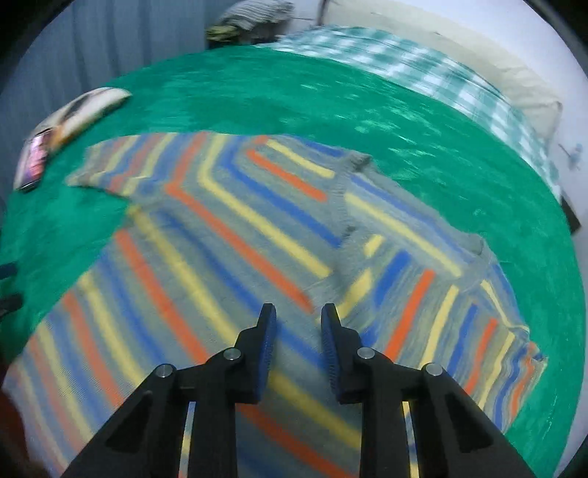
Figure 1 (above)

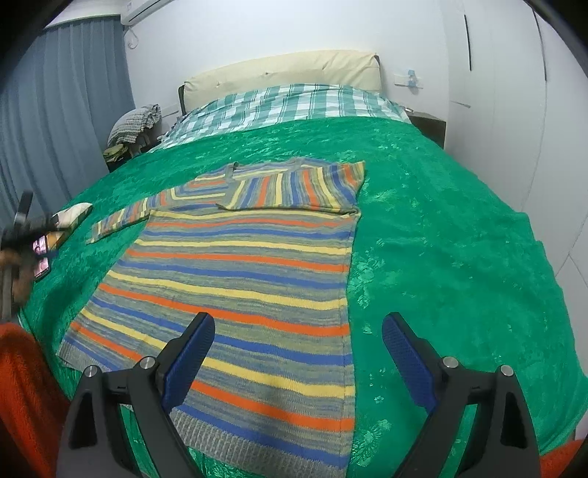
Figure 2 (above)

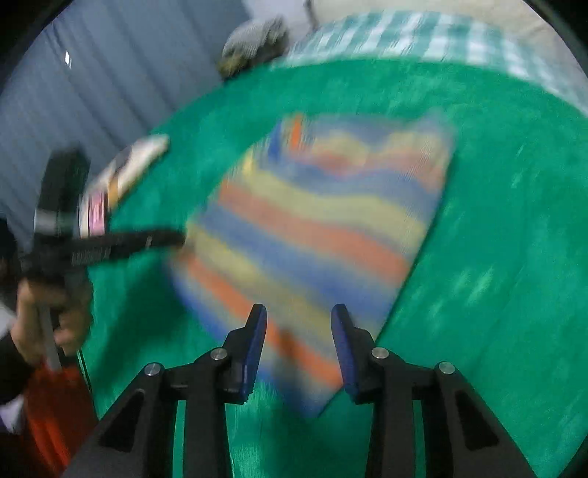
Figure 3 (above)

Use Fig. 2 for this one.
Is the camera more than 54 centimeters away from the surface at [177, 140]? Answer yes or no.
yes
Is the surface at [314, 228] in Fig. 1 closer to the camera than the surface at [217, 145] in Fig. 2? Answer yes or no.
yes
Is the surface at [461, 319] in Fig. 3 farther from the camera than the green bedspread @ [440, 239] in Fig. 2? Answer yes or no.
no
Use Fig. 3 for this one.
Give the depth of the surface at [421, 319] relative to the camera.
about 10.3 centimeters
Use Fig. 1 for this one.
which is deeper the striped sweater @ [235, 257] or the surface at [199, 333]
the striped sweater @ [235, 257]
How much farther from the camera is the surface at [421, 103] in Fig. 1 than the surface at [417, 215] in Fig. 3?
28.1 centimeters
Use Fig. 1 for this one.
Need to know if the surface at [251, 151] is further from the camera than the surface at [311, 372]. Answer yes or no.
yes
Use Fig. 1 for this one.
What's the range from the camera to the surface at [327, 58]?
about 60.4 centimeters
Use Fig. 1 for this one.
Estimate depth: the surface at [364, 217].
about 17.4 centimeters
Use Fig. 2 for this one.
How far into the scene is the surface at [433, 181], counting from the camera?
about 36.3 centimeters
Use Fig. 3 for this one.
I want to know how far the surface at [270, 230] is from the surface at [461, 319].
about 14.3 centimeters
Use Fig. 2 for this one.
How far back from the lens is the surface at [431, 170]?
about 39.7 centimeters
